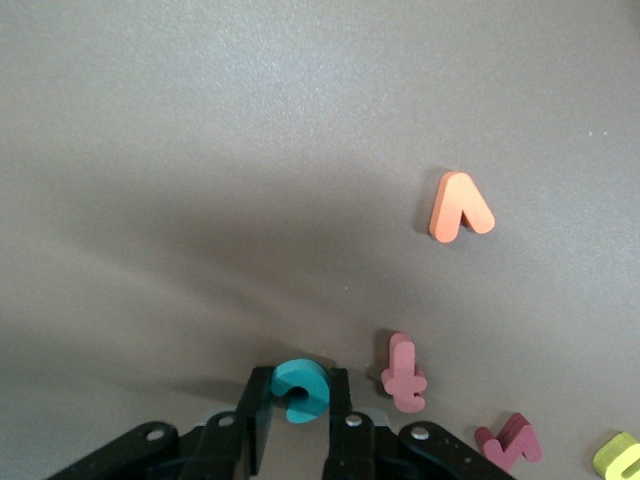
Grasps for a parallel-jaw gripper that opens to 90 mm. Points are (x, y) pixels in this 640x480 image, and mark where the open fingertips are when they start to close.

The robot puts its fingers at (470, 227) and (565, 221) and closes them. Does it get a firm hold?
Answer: No

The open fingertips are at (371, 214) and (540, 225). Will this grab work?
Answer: Yes

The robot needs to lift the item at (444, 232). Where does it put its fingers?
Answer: [[388, 148], [523, 259]]

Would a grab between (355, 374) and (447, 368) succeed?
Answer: Yes

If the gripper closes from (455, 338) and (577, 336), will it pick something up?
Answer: No

